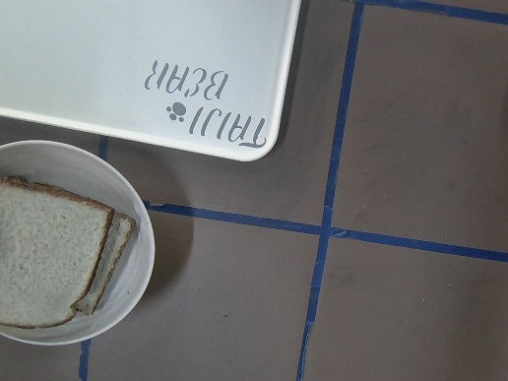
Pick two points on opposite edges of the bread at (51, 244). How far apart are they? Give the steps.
Physical span ≈ 14.4 cm
Endpoints: (51, 187), (51, 326)
Span in the image = 326 - 187 = 139 px
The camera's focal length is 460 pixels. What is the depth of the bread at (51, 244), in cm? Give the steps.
Distance = focal length · physical span / span in the image = 460 · 14.4 / 139 = 47.7 cm
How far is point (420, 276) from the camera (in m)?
0.493
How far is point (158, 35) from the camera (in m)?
0.465
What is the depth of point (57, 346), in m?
0.513
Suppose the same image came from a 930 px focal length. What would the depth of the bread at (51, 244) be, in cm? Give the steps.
Distance = focal length · physical span / span in the image = 930 · 14.4 / 139 = 96.3 cm
